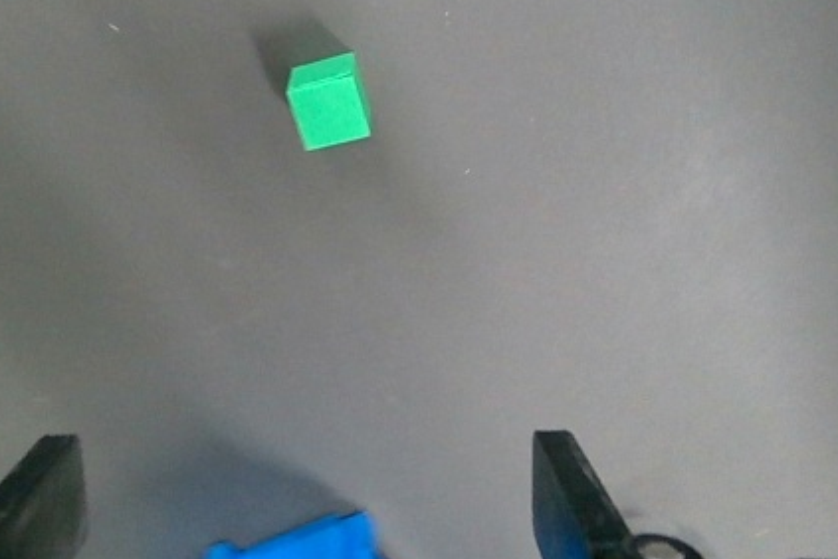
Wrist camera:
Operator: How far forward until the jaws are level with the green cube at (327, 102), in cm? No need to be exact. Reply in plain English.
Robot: The forward distance from the fingertips along the gripper's pointing direction to the green cube at (327, 102) is 24 centimeters.
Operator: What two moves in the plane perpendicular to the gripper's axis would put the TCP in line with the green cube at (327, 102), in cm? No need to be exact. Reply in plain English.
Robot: In the gripper frame, pointing the fingers straight at the green cube at (327, 102) calls for a shift of 1 centimeter to the left and 9 centimeters up.
